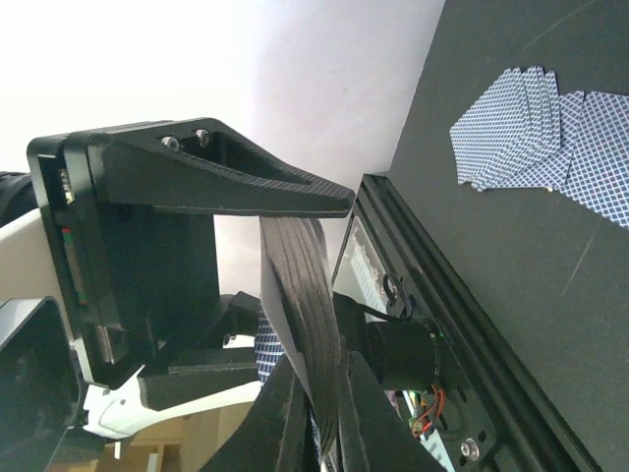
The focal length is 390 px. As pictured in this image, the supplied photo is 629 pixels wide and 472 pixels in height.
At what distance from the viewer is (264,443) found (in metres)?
0.054

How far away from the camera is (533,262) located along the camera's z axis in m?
0.268

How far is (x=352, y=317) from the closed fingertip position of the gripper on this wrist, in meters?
0.232

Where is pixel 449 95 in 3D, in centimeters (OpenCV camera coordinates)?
(14.1, -14.3, 38.8)

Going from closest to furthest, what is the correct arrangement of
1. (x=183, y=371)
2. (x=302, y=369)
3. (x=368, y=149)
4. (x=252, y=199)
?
(x=302, y=369) < (x=252, y=199) < (x=183, y=371) < (x=368, y=149)

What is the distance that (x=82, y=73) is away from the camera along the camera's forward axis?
46.3cm

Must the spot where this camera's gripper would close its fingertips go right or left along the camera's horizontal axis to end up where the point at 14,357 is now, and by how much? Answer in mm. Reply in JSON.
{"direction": "left", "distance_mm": 80}

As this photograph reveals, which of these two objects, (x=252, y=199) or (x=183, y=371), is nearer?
(x=252, y=199)

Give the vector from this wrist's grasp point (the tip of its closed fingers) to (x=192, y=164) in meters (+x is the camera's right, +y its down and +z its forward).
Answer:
(-0.038, -0.055, 0.020)

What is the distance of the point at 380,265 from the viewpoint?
50.6 centimetres

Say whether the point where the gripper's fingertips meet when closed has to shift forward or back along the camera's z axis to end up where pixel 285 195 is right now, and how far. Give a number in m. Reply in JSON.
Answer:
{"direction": "forward", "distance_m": 0.019}

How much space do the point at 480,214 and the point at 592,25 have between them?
148 mm

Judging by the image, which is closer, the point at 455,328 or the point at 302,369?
the point at 302,369

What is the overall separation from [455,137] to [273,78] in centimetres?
25.2

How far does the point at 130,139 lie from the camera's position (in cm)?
11.9

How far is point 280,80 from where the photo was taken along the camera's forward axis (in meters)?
0.499

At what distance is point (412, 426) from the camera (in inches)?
14.48

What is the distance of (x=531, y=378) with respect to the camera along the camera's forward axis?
0.266 m

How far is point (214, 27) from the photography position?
0.455 m

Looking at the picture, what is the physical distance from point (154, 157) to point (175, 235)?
40 mm

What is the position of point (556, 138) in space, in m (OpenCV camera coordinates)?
(0.163, -0.066, 0.252)

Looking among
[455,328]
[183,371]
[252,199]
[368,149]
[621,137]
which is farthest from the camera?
[368,149]

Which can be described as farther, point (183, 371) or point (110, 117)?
point (110, 117)

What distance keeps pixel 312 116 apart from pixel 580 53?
0.338m

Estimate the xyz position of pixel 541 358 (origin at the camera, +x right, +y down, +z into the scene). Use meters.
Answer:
(0.154, 0.081, 0.255)

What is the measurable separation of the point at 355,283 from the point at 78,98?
456mm

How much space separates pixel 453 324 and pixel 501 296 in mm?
60
